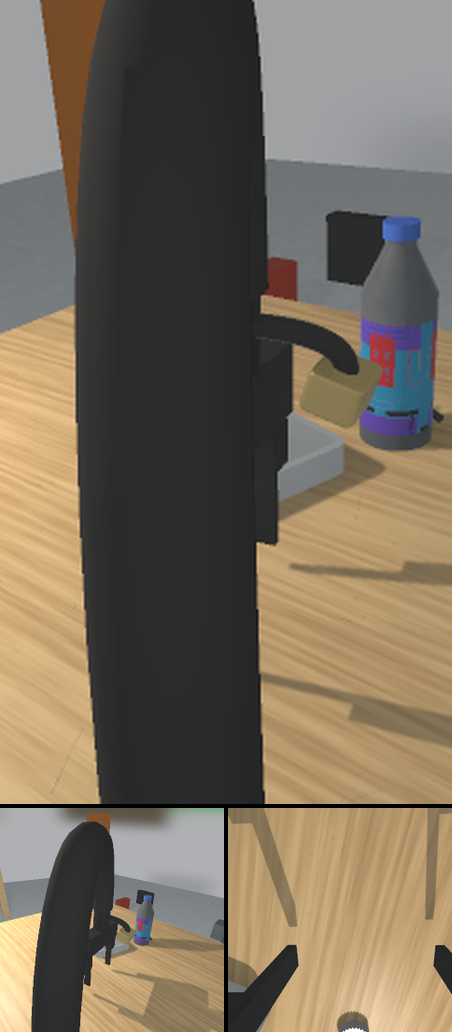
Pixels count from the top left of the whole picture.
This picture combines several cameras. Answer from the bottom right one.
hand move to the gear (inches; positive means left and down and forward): (0.4, 3.1, 0.5)
